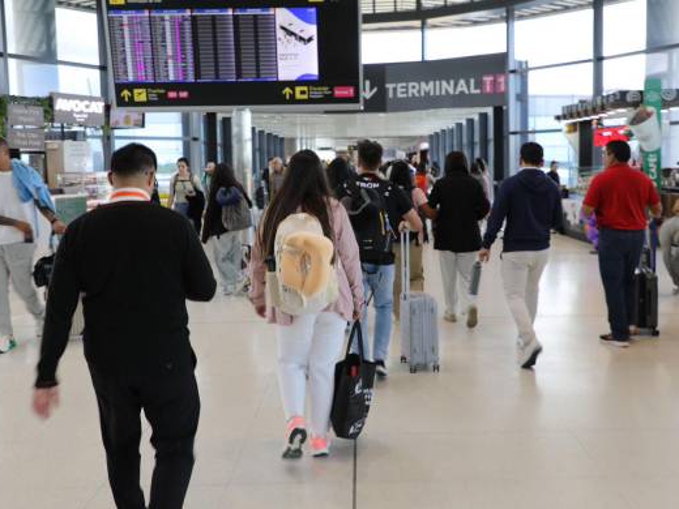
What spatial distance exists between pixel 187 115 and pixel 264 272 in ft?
72.8

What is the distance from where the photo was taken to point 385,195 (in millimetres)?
5118

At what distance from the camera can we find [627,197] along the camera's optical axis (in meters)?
5.92

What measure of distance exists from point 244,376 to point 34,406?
9.67 feet

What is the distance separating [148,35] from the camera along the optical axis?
25.6 ft

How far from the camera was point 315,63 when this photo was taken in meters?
7.78

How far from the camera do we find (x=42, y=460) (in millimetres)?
3947

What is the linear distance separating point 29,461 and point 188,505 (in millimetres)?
1049

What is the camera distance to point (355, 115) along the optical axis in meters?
25.2

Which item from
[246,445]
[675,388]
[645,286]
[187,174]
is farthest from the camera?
[187,174]

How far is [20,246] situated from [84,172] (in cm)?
985

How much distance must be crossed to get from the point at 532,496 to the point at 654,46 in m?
17.8

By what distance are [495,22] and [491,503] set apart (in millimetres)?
22351

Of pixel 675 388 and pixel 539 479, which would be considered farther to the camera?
pixel 675 388

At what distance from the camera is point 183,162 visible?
34.3 feet

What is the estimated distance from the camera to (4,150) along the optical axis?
20.2ft

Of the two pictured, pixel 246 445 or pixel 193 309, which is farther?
pixel 193 309

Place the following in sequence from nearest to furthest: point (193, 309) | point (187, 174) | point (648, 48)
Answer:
1. point (193, 309)
2. point (187, 174)
3. point (648, 48)

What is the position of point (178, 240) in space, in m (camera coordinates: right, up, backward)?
(-0.49, 0.04, -2.55)

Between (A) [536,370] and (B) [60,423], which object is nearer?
(B) [60,423]

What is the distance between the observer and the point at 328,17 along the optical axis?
7.78 meters

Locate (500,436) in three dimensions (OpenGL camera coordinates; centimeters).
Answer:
(81, -91, -411)

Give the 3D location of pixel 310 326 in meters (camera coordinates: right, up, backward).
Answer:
(-0.13, -0.32, -3.67)
